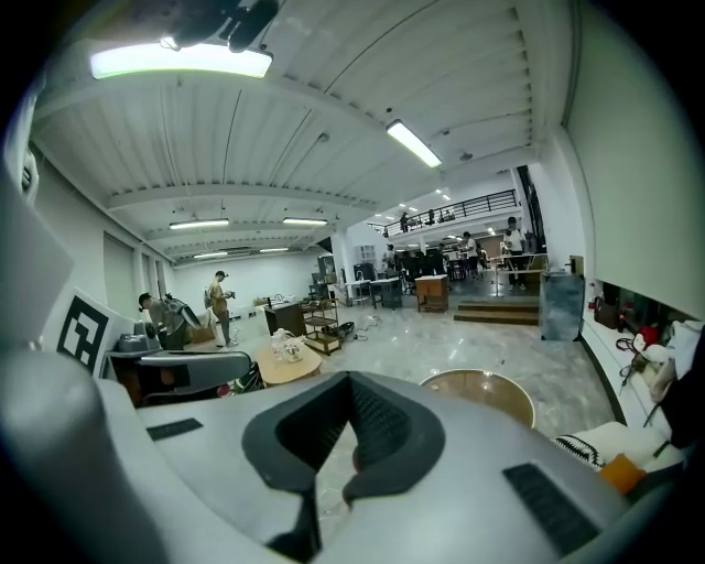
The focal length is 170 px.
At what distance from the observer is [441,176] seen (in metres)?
2.760

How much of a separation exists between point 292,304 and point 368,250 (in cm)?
378.4

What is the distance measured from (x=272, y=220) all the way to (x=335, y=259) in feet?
7.554

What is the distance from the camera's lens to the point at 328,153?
195.1cm

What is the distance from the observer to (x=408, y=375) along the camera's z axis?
1.538 m

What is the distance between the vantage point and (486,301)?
8.606ft

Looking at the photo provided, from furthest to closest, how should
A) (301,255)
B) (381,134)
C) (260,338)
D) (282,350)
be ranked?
1. (301,255)
2. (260,338)
3. (381,134)
4. (282,350)

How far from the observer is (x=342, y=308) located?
16.401 ft

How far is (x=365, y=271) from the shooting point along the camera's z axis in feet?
16.823

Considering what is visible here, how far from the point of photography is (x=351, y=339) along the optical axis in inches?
104.87

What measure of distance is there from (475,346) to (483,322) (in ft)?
2.816

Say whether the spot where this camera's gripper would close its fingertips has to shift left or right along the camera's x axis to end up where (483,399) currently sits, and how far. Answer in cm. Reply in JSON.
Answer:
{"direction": "right", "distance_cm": 74.2}

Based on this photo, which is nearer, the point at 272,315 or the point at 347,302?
the point at 272,315

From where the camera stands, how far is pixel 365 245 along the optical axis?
5.622m

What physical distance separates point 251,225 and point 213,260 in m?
2.265

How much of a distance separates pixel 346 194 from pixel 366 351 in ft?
10.340

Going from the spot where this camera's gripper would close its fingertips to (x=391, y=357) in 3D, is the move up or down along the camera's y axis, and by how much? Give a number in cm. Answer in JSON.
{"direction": "down", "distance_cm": 80.6}

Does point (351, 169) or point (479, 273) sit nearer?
point (351, 169)

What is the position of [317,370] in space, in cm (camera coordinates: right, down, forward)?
(-28.0, 66.4, 124.4)

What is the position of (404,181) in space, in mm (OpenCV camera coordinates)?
(1081, -2217, 3032)

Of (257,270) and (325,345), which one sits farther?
(257,270)

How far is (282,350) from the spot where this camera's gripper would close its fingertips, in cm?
138.0

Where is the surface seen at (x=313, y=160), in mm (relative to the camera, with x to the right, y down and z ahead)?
(-568, -1849, 2035)

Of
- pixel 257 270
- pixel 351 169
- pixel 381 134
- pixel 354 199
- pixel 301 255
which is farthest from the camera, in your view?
pixel 301 255

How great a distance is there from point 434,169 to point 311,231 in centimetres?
399.6

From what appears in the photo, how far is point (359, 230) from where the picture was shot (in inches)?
219.41

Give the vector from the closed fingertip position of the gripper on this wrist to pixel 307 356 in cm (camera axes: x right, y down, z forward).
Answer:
(-38.0, 53.9, 125.2)
